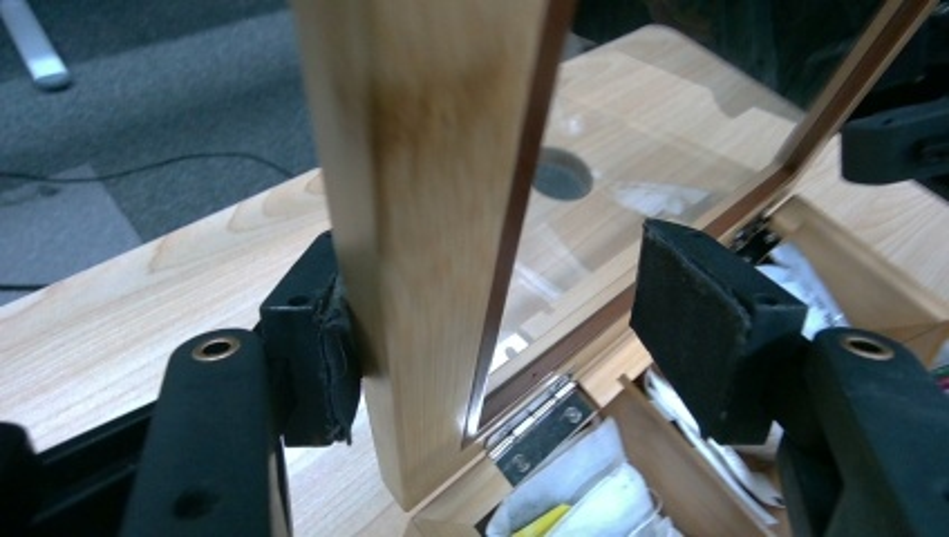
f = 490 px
(1) What's the minimum gripper opening that fits around the hinge seen at (558,410)?
Solution: ~0.015 m
